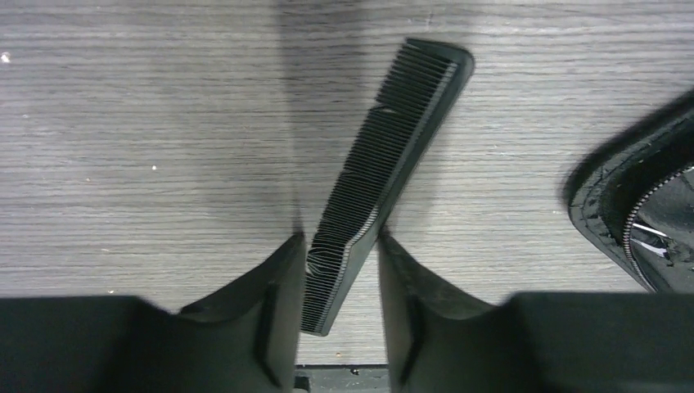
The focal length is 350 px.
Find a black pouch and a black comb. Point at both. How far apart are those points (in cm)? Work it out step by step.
Black pouch: pixel (629, 184), depth ≈ 11.5 cm
Black comb: pixel (430, 73), depth ≈ 9.6 cm
Gap across the image ≈ 7.7 cm
Depth gap = 11.5 - 9.6 = 1.9 cm
Distance = √(gap across the image² + depth gap²) = √(7.7² + 1.9²) = 7.9 cm
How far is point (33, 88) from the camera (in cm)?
10.0
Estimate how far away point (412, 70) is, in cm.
9.6
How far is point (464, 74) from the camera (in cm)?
9.7
